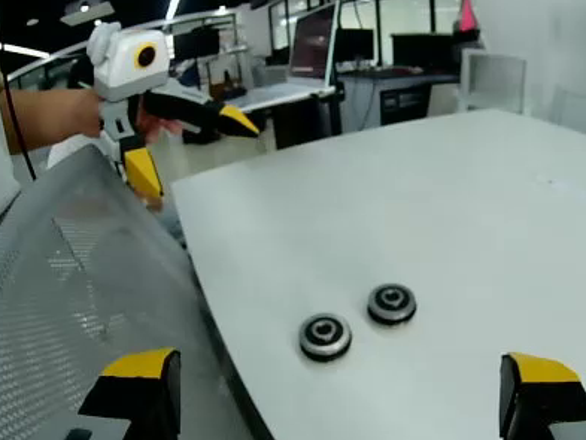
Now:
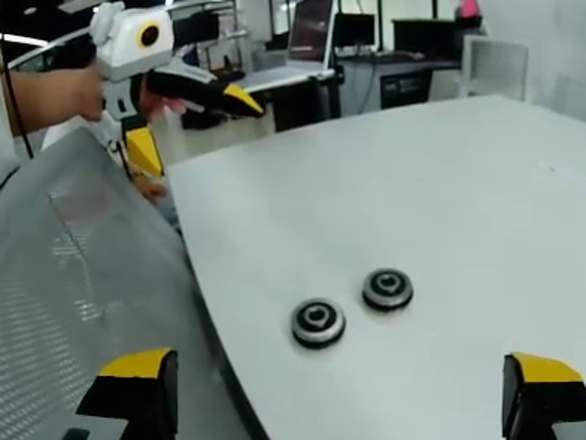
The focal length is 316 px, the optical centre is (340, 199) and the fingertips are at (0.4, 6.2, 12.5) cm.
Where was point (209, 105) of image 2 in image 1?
[206, 125]
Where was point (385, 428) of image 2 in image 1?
[392, 438]
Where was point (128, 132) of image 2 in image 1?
[127, 152]
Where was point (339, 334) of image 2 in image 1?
[345, 348]
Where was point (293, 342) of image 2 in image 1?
[301, 355]
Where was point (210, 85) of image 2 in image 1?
[207, 106]
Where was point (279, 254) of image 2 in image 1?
[284, 270]
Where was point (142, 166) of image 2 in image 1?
[141, 186]
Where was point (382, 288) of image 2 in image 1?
[386, 303]
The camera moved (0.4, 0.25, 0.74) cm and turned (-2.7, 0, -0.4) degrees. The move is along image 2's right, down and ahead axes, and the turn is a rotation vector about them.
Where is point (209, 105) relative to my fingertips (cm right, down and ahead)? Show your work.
Match in image 1: (206, 125)
Lens distortion: too large to triangulate
Depth by eye ≈ 28.9 cm
Right of the camera ≈ -13.3 cm
Down from the camera ≈ -9.5 cm
Offset = (right, down, depth) - fingertips = (-13.3, -9.5, 28.9) - (0.4, 6.2, 12.5) = (-13.7, -15.7, 16.4) cm
Between the fingers? no
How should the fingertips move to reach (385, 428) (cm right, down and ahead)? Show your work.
Match in image 1: (392, 438)
Lens distortion: too large to triangulate
Depth by eye ≈ 16.7 cm
Right of the camera ≈ 2.9 cm
Down from the camera ≈ 15.1 cm
Offset = (right, down, depth) - fingertips = (2.9, 15.1, 16.7) - (0.4, 6.2, 12.5) = (2.5, 8.9, 4.2) cm
Between the fingers? no
